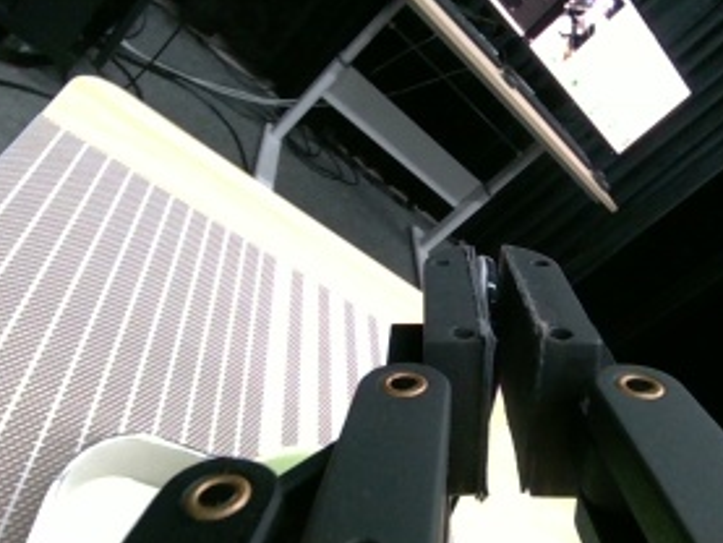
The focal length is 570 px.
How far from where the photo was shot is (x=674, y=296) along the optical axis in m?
1.583

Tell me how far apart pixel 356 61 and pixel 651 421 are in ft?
7.055

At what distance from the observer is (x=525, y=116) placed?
1.647 m

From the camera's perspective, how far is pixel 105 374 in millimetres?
254

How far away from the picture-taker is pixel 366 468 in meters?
0.057

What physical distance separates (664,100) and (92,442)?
2.230m

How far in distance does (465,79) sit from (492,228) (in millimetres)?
787

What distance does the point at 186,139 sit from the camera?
0.411 metres

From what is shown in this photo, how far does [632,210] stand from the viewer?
8.293 ft

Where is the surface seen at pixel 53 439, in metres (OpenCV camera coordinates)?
(-0.111, 0.061, 0.223)

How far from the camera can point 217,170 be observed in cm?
41.3

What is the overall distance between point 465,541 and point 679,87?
82.87 inches

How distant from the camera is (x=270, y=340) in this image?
0.336 m

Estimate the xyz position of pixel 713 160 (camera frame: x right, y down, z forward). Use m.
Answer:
(1.598, -0.504, 2.371)

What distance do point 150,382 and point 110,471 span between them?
1.96 inches

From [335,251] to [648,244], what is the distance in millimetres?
1359

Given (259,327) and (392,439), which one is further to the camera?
(259,327)

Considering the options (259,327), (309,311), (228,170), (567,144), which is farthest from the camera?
(567,144)

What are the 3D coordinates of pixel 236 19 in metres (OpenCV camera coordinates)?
(-0.455, -0.930, 2.136)

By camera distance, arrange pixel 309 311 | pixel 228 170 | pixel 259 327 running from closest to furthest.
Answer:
pixel 259 327 < pixel 309 311 < pixel 228 170

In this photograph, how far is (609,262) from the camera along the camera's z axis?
1565mm

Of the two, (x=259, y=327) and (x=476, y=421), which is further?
(x=259, y=327)

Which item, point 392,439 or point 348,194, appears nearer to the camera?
point 392,439
